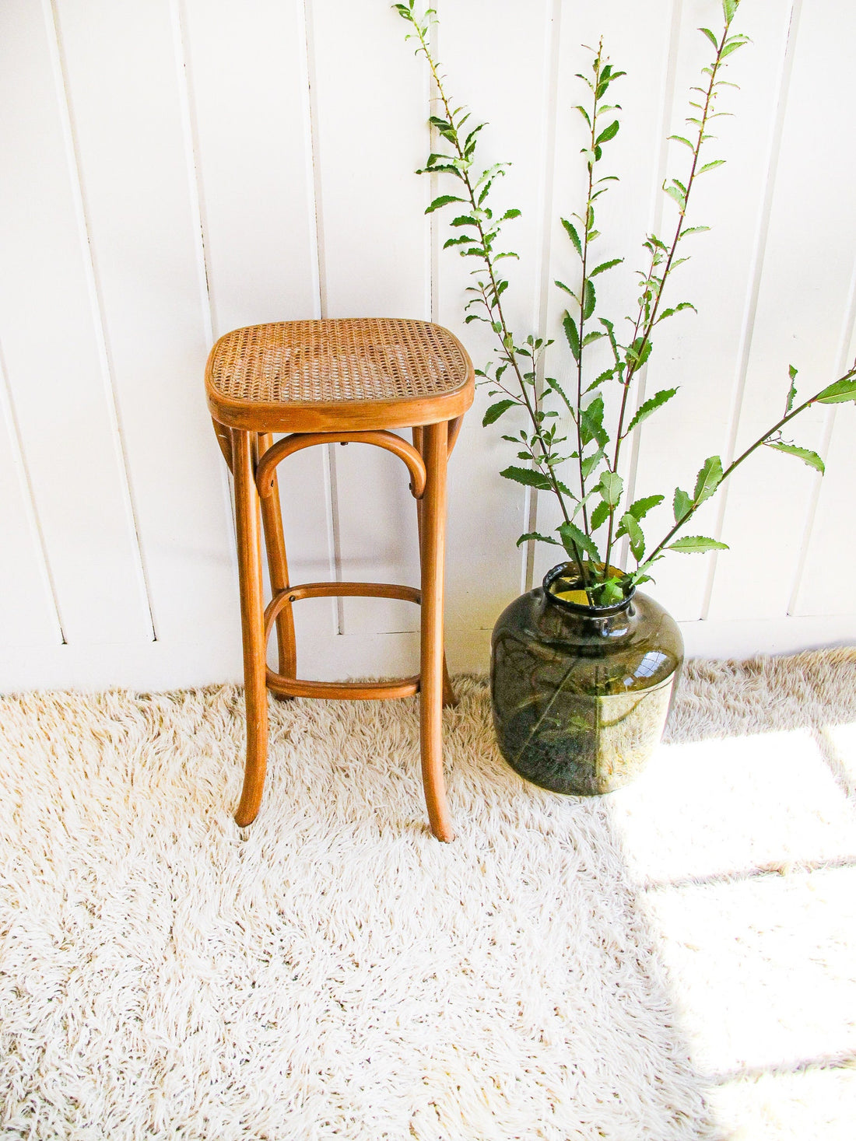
(1) distance camera the stool footrest ring located at column 338, row 686
Solution: About 6.2 feet.
(2) Does the bentwood stool or the green glass vase sit farther from the camera?
Solution: The green glass vase.
(3) From where this photo was taken, how far away is the thin woody stem located at column 498, row 302?
Solution: About 6.3 feet.
(4) Can you estimate how far the green glass vase located at column 582, row 684 is from the stool footrest ring located at column 338, row 686?
Solution: About 1.2 feet.
